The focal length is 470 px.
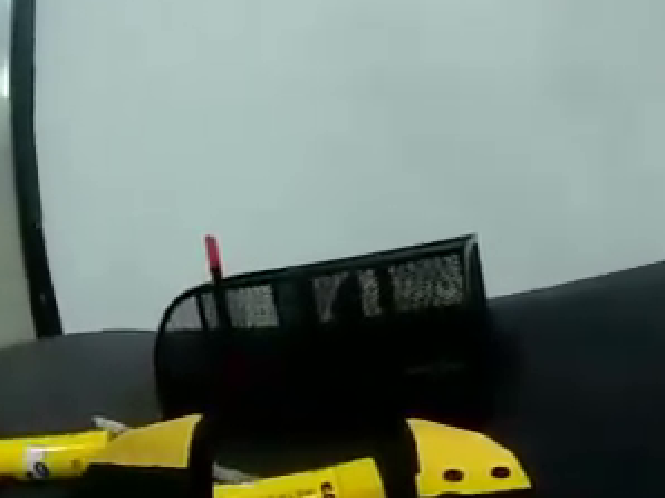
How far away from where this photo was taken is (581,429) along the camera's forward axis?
0.201 m

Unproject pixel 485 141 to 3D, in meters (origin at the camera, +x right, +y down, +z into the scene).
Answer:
(0.193, -0.132, 0.561)

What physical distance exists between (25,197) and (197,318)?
2.780ft

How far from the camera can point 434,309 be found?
0.998 feet

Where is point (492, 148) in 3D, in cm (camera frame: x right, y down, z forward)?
(20.1, -12.3, 55.8)

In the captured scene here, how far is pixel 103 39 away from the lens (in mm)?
807

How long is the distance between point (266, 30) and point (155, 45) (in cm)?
24.0

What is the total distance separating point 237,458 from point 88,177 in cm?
78.7

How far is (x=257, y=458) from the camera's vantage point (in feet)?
0.822

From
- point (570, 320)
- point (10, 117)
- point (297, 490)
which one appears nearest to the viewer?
point (297, 490)

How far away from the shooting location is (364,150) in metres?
0.625

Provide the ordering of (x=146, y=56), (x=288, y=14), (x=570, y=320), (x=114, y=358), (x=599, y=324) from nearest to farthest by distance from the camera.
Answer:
1. (x=599, y=324)
2. (x=570, y=320)
3. (x=114, y=358)
4. (x=288, y=14)
5. (x=146, y=56)

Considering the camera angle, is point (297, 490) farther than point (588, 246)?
No

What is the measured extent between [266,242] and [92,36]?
0.596 meters

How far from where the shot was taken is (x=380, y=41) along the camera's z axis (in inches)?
23.49

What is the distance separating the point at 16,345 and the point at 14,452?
72.1 centimetres

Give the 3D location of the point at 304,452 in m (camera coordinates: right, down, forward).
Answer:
(-0.015, 0.116, 0.252)

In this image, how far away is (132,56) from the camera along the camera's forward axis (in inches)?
30.53

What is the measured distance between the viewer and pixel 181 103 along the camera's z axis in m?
0.738

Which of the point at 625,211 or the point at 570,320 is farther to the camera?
the point at 625,211

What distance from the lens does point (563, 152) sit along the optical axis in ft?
1.715

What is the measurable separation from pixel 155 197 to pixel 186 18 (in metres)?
0.320
